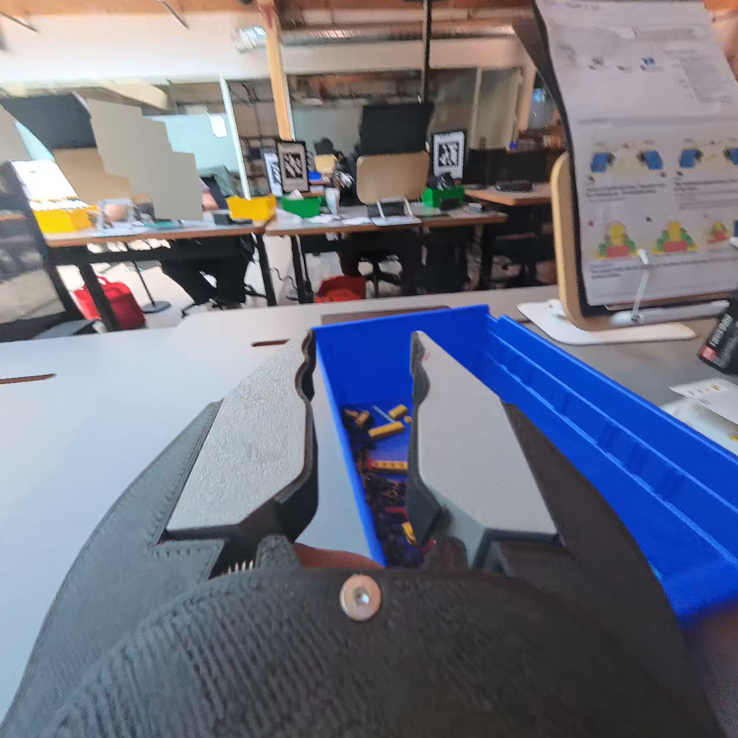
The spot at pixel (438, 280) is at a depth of 2.35 m.
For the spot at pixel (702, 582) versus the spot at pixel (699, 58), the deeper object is the spot at pixel (699, 58).
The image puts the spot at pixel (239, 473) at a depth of 0.07 m.
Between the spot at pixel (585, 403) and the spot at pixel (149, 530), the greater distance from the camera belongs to the spot at pixel (585, 403).
